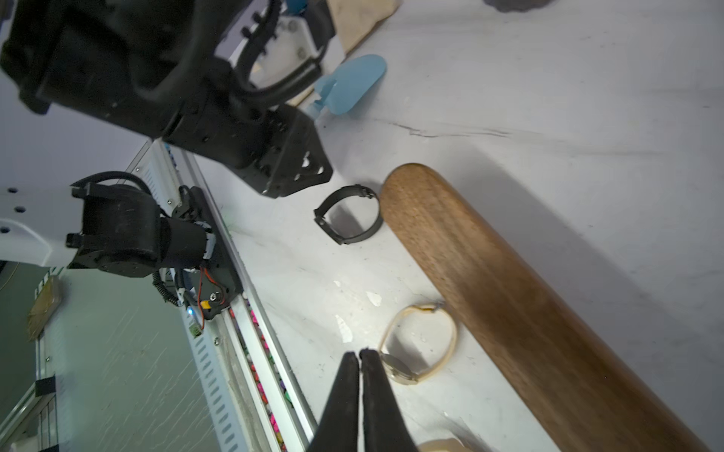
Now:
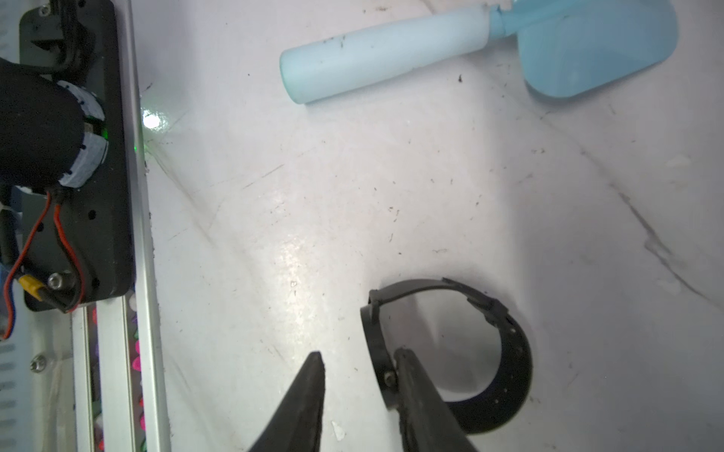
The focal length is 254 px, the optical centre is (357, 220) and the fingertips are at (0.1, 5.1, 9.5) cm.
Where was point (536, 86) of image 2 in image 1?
[338, 112]
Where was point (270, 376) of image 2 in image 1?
[311, 283]
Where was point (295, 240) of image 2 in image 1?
[292, 224]
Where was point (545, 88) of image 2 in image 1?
[341, 111]
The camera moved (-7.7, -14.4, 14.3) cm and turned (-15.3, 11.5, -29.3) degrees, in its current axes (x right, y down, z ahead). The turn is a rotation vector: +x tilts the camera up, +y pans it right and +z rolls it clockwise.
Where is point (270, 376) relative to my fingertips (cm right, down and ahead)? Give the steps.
Same point in image 1: (311, 283)
Lens distortion: small
Corrected for the turn = (311, 283) rotated by (15.3, -11.5, 29.3) degrees = (249, 173)
Disparity in y = 173 - 376 = -203 px
Pixels from centre = 173 - 220 = -47 px
Depth = (focal length × move down - pixels from centre × move ahead) / disparity = (254 × (-14.4) - (-47) × 14.3) / (-203) = (-3657.6 - (-672.1)) / (-203) = -2985.5 / (-203) = 14.7 cm
Right of the camera ≈ -5.0 cm
Down from the camera ≈ 8.4 cm
From the fingertips = (right, down, depth) - fingertips = (-5.0, 8.4, 14.7) - (0.1, 5.1, 9.5) = (-5.1, 3.3, 5.2) cm
Between the fingers? no
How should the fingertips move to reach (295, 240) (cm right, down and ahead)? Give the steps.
Same point in image 1: (292, 224)
Lens distortion: small
Corrected for the turn = (292, 224) rotated by (15.3, -11.5, 29.3) degrees = (257, 104)
Disparity in y = 104 - 240 = -136 px
Pixels from centre = 104 - 220 = -116 px
Depth = (focal length × move down - pixels from centre × move ahead) / disparity = (254 × (-14.4) - (-116) × 14.3) / (-136) = (-3657.6 - (-1658.8)) / (-136) = -1998.8 / (-136) = 14.7 cm
Right of the camera = (x - centre x) × depth / focal length = (295 - 357) × 14.7 / 254 = -3.6 cm
Down from the camera = (y - centre y) × depth / focal length = (240 - 220) × 14.7 / 254 = 1.2 cm
From the fingertips = (right, down, depth) - fingertips = (-3.6, 1.2, 14.7) - (0.1, 5.1, 9.5) = (-3.7, -3.9, 5.2) cm
Between the fingers? no
